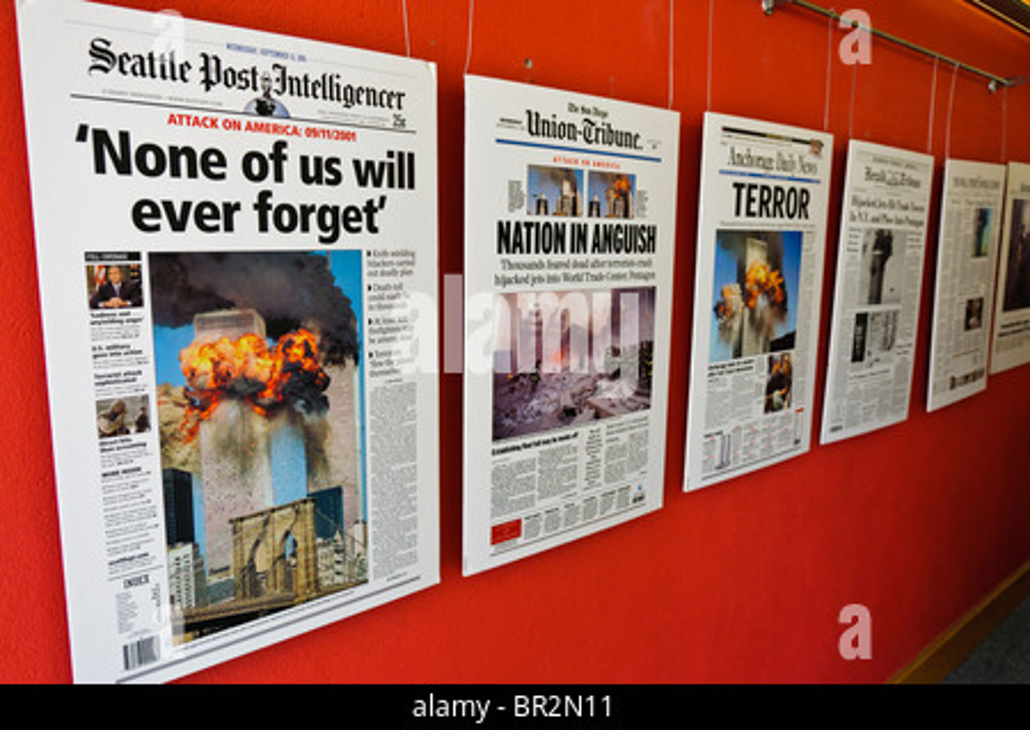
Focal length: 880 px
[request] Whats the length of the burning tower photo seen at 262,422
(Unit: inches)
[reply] 12.2 inches
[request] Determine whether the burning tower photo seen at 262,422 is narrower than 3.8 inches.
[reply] No
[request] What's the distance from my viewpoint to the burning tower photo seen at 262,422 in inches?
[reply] 30.3 inches
